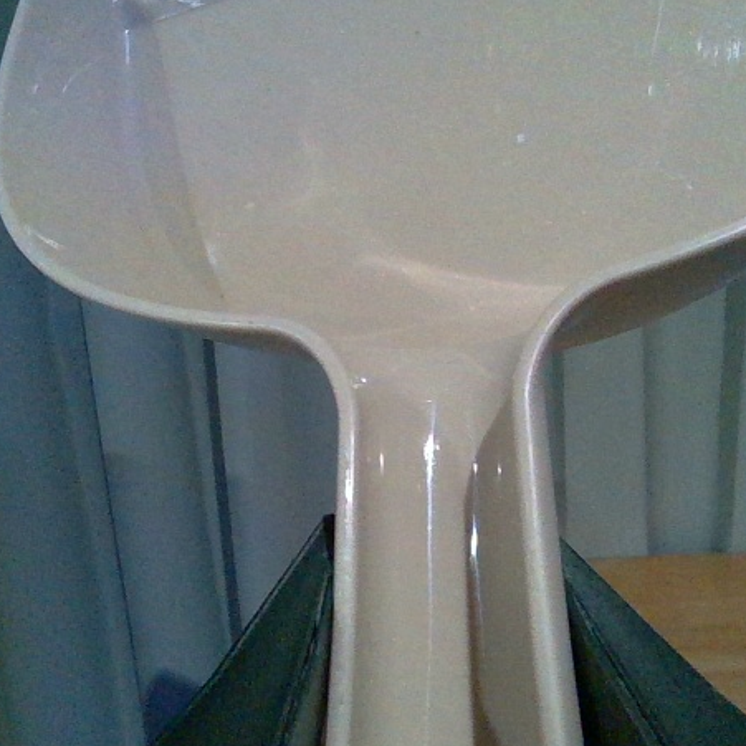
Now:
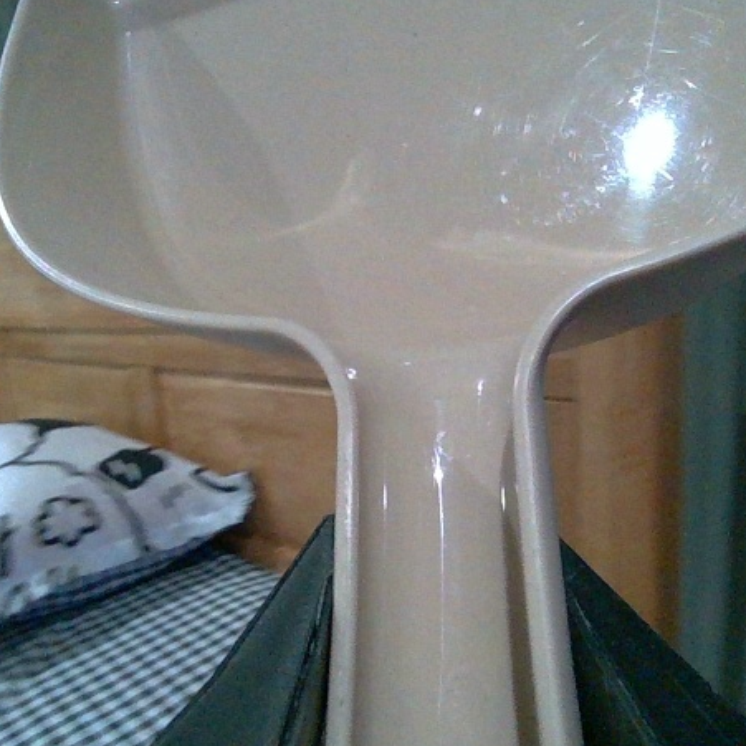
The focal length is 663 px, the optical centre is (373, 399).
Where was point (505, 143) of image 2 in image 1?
[502, 135]
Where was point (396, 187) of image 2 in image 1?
[392, 181]
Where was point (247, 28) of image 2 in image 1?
[242, 22]
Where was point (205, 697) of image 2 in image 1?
on the gripper
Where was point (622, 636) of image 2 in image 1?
on the gripper
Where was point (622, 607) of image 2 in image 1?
on the gripper
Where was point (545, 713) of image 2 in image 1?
on the gripper
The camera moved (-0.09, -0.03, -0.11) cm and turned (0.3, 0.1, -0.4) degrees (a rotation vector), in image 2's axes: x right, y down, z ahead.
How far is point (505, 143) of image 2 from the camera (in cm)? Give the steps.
Same point in image 1: (502, 135)
Lens distortion: small
With the camera's turn undone = (502, 135) rotated by (-0.3, -0.1, 0.4) degrees = (502, 140)
Parallax in x = 502 - 505 = -3 px, too small to triangulate
Depth ~ 17.6 cm
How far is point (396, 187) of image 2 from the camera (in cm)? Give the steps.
Same point in image 1: (392, 181)
Lens distortion: small
With the camera's turn undone = (392, 181) rotated by (-0.3, -0.1, 0.4) degrees = (392, 185)
Parallax in x = 392 - 396 = -4 px, too small to triangulate
Depth ~ 18.5 cm
